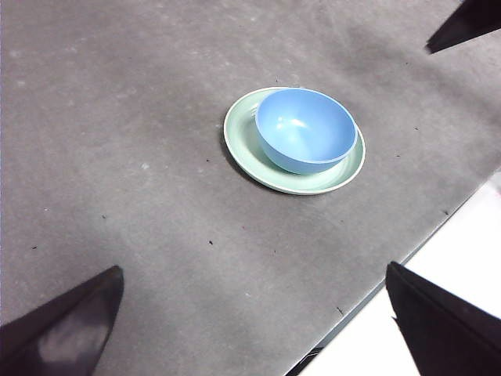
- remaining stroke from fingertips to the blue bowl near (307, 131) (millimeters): 404
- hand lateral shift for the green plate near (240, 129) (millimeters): left by 23
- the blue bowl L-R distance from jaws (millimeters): right by 72
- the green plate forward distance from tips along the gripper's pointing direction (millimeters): 394
